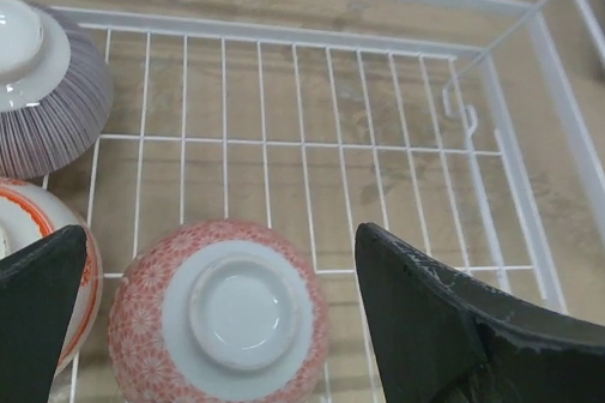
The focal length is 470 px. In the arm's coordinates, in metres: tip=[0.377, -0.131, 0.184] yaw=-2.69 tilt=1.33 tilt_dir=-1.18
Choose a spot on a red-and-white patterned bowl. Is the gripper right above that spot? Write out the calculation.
Red-and-white patterned bowl: pixel (219, 325)
Spot straight below the gripper: (195, 281)
Error right in the image ≈ 0.012 m
Error up in the image ≈ -0.018 m
Image right, in the arm's axes = (cos(yaw), sin(yaw)) = (cos(-2.69), sin(-2.69)) = (-0.900, -0.436)
Image up, in the arm's axes = (-sin(yaw), cos(yaw)) = (0.436, -0.900)
Move = error right × image right + error up × image up = 0.012 × (-0.900, -0.436) + (-0.018) × (0.436, -0.900) = (-0.019, 0.011) m
Goal = tip + move = (0.377, -0.131) + (-0.019, 0.011) = (0.358, -0.120) m
Length of the move = √((-0.019)² + 0.011²) = 0.022 m
Lined up (within 0.02 m)? 0.022 ≥ 0.02, so no
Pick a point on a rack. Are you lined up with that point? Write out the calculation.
Rack: pixel (256, 134)
Spot straight below the gripper: (195, 281)
Error right in the image ≈ 0.054 m
Error up in the image ≈ 0.136 m
Image right, in the arm's axes = (cos(yaw), sin(yaw)) = (cos(-2.69), sin(-2.69)) = (-0.900, -0.436)
Image up, in the arm's axes = (-sin(yaw), cos(yaw)) = (0.436, -0.900)
Move = error right × image right + error up × image up = 0.054 × (-0.900, -0.436) + 0.136 × (0.436, -0.900) = (0.011, -0.146) m
Goal = tip + move = (0.377, -0.131) + (0.011, -0.146) = (0.388, -0.277) m
Length of the move = √(0.011² + (-0.146)²) = 0.146 m
Lined up (within 0.02 m)? 0.146 ≥ 0.02, so no
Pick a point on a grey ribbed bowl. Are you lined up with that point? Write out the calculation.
Grey ribbed bowl: pixel (25, 143)
Spot straight below the gripper: (195, 281)
Error right in the image ≈ -0.088 m
Error up in the image ≈ 0.071 m
Image right, in the arm's axes = (cos(yaw), sin(yaw)) = (cos(-2.69), sin(-2.69)) = (-0.900, -0.436)
Image up, in the arm's axes = (-sin(yaw), cos(yaw)) = (0.436, -0.900)
Move = error right × image right + error up × image up = -0.088 × (-0.900, -0.436) + 0.071 × (0.436, -0.900) = (0.110, -0.026) m
Goal = tip + move = (0.377, -0.131) + (0.110, -0.026) = (0.487, -0.157) m
Length of the move = √(0.110² + (-0.026)²) = 0.113 m
Lined up (within 0.02 m)? 0.113 ≥ 0.02, so no
